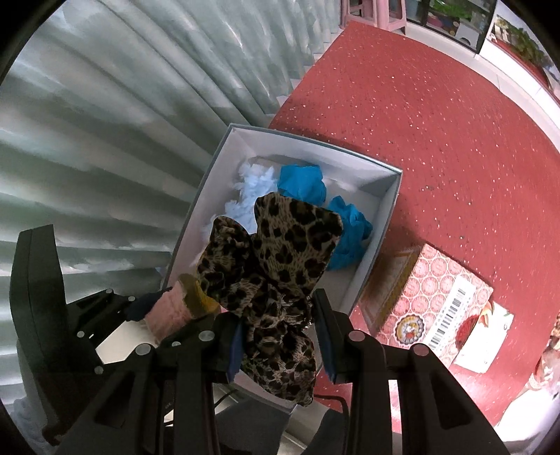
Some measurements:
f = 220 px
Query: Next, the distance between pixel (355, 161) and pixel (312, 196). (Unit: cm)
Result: 6.8 centimeters
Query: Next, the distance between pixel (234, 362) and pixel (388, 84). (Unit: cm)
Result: 44.0 centimeters
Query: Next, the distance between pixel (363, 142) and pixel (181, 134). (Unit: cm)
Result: 53.8 centimeters
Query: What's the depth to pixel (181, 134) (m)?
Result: 0.557 meters
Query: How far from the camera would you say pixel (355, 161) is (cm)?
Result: 20.4 centimeters
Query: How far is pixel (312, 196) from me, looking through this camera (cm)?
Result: 25.1 centimeters
